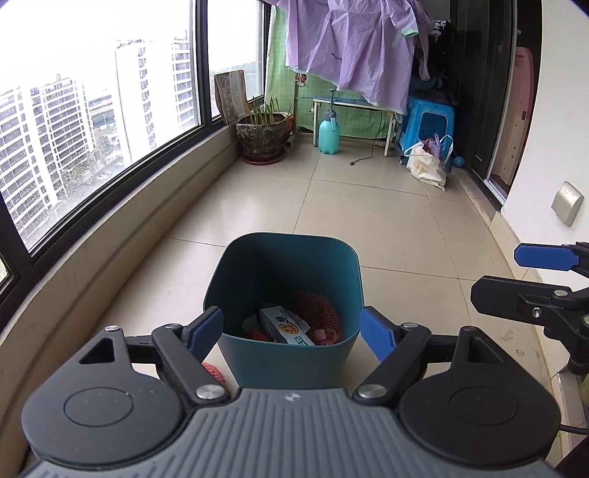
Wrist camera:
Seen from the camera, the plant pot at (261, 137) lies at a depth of 1.32 metres.
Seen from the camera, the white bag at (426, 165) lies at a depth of 1.30 metres.
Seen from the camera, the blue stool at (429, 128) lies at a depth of 1.42 metres.
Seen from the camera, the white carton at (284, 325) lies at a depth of 0.51 metres.
